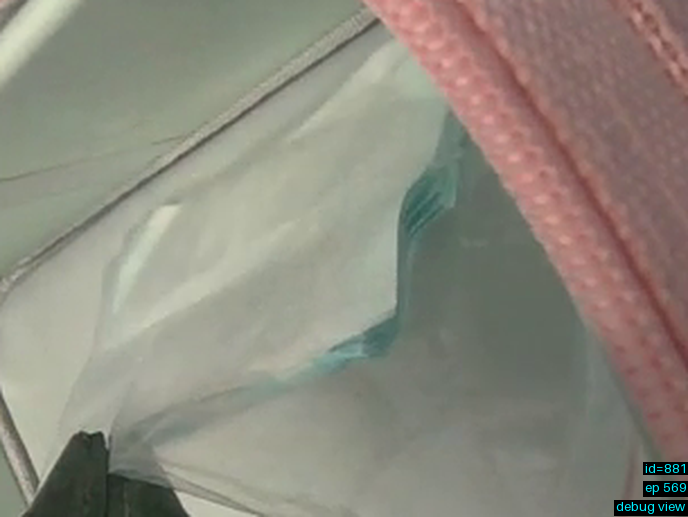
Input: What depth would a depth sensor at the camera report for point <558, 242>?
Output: 0.069 m
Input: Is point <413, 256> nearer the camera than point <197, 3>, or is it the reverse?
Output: Point <197, 3>
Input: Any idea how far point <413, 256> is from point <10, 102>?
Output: 0.071 m
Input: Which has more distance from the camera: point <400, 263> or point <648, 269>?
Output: Point <400, 263>
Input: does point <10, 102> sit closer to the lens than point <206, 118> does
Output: Yes
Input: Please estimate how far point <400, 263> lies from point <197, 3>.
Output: 0.059 m
